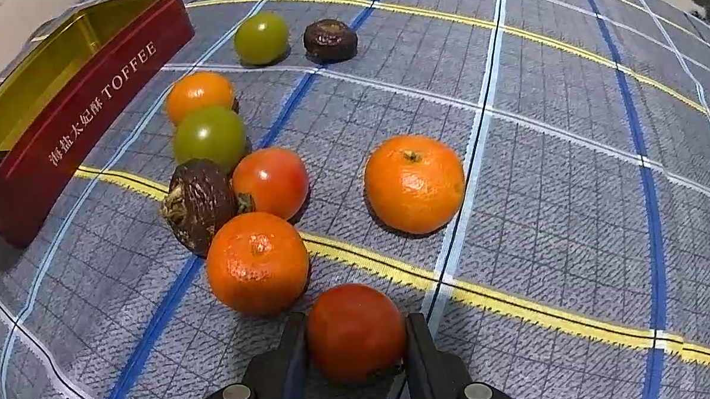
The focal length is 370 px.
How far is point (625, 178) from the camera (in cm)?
15.9
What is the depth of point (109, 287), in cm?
14.8
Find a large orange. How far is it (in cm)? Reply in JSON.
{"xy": [414, 183], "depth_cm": 13.2}
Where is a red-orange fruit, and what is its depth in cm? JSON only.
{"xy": [356, 332], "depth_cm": 10.1}
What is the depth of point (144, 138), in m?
0.201
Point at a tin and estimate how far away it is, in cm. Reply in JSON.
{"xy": [77, 124], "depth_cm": 18.6}
